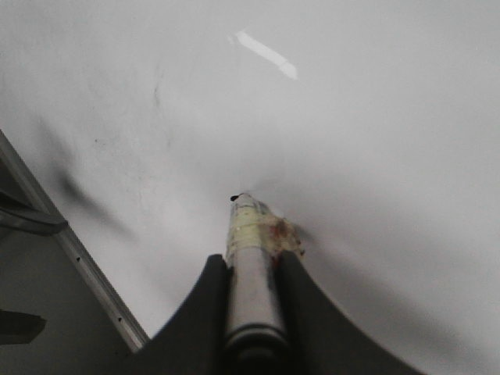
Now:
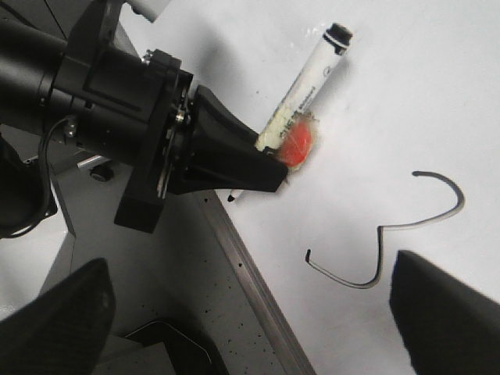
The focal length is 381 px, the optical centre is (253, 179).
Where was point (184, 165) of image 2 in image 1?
moved
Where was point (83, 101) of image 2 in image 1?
moved
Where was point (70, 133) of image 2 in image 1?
moved
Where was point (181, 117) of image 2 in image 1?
moved
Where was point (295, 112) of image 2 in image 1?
moved
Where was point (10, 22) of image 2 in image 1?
moved
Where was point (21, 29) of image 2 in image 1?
moved
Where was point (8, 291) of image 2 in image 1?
out of view
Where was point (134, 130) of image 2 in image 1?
moved
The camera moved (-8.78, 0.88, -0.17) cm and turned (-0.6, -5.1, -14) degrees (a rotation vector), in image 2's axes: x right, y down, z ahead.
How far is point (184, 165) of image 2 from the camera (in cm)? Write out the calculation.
Match in image 1: it moved, so can't triangulate
Depth by eye ~ 22.2 cm
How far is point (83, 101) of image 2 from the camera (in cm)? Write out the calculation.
Match in image 1: it moved, so can't triangulate
Depth by eye ~ 19.5 cm
